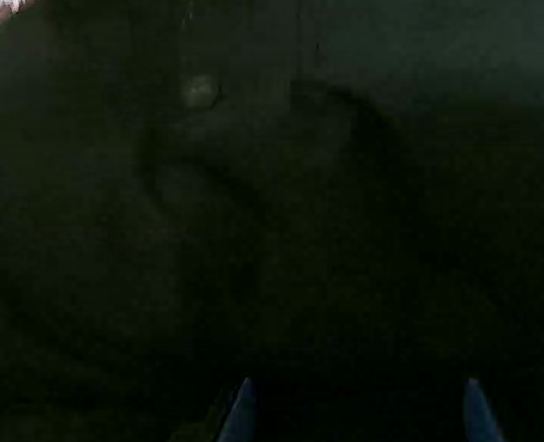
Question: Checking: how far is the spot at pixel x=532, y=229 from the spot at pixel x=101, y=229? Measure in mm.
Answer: About 125 millimetres.

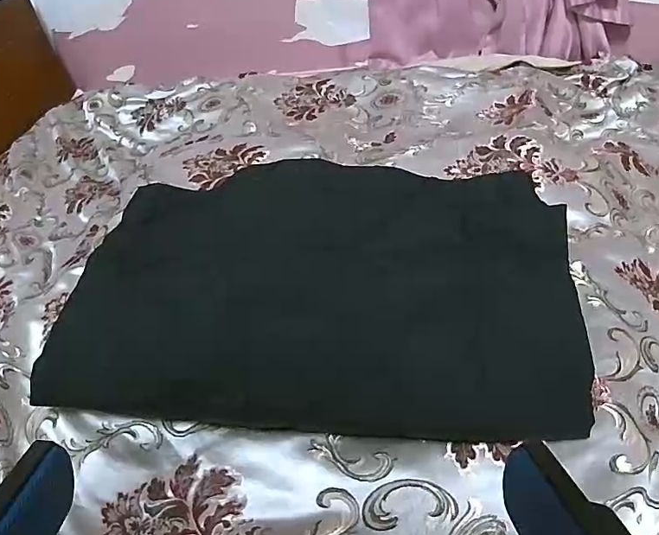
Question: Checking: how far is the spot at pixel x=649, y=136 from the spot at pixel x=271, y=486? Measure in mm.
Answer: About 977 millimetres.

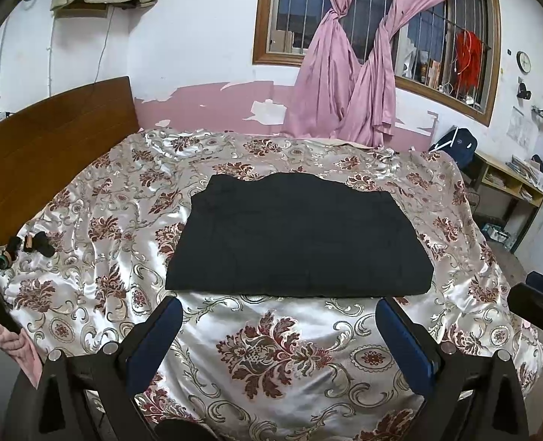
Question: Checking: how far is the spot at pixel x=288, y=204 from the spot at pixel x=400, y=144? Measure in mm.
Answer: About 1304 millimetres.

